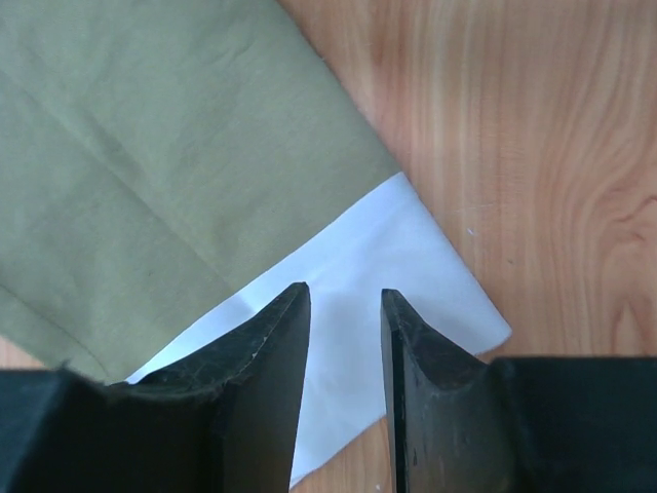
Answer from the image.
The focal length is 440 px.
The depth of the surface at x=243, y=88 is 177 millimeters.
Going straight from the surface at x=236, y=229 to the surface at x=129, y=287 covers 51 millimeters.
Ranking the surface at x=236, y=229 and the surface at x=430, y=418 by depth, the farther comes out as the surface at x=236, y=229.
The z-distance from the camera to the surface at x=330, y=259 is 175 millimeters.
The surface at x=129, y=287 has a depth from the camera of 186 millimeters.
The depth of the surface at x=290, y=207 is 177 millimeters.
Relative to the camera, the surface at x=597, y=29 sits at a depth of 161 millimeters.
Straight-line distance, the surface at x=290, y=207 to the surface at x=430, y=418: 138 millimeters.
